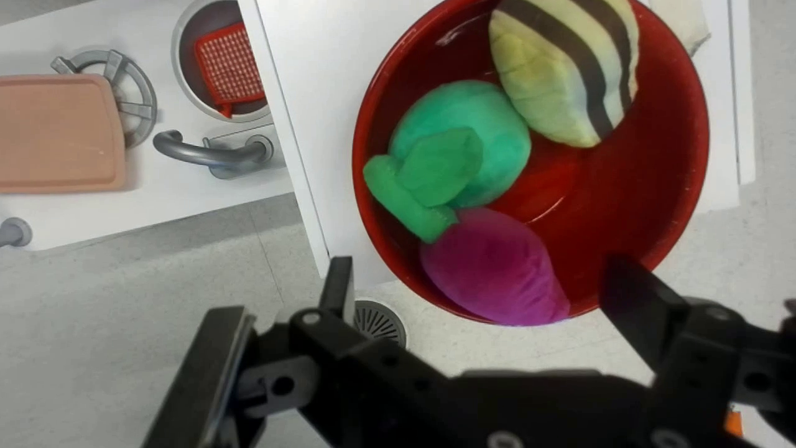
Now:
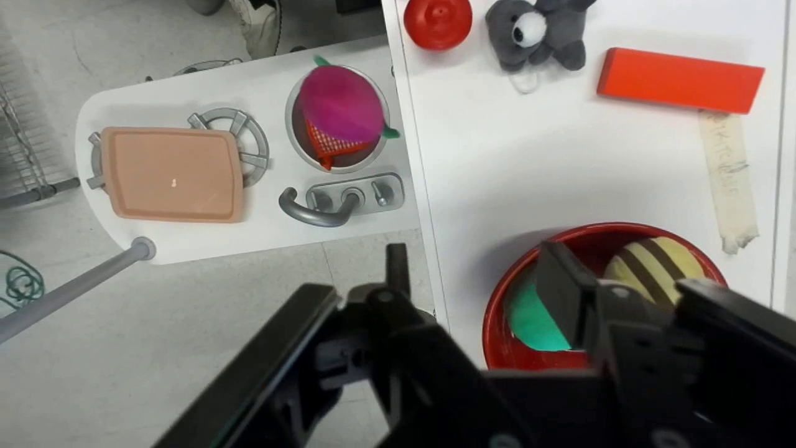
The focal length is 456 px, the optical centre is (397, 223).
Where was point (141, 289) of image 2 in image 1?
[57, 306]
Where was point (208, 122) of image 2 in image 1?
[78, 69]
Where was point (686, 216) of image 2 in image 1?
hidden
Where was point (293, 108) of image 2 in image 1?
[179, 46]
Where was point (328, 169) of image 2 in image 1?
[228, 117]
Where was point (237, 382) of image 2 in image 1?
on the gripper
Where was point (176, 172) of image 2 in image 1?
[43, 131]
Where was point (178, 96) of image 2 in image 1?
[39, 40]
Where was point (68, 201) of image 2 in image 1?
out of view
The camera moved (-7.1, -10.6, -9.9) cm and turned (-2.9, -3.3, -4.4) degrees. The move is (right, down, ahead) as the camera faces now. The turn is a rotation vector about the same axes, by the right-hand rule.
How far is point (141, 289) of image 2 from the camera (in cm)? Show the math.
Match in image 1: (57, 306)
Lens distortion: small
With the camera's turn undone = (57, 306) rotated by (2.9, 3.3, 4.4) degrees = (94, 256)
Shift in x = 94 − 141 = -47 px
Pixels from centre = 94 − 397 = -303 px
Depth = (focal length × move right − pixels from centre × move ahead) ÷ shift = (456 × (-7.1) − (-303) × (-9.9)) ÷ (-47) = (-3237.6 − 2999.7) ÷ (-47) = -6237.3 ÷ (-47) = 132.7 cm
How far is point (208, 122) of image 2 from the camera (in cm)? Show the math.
Match in image 1: (78, 69)
Lens distortion: small
With the camera's turn undone = (78, 69) rotated by (2.9, 3.3, 4.4) degrees = (123, 26)
Shift in y = 26 − 122 = -96 px
Pixels from centre = 26 − 223 = -197 px
Depth = (focal length × move down − pixels from centre × move ahead) ÷ shift = (456 × (-10.6) − (-197) × (-9.9)) ÷ (-96) = (-4833.6 − 1950.3) ÷ (-96) = -6783.9 ÷ (-96) = 70.7 cm
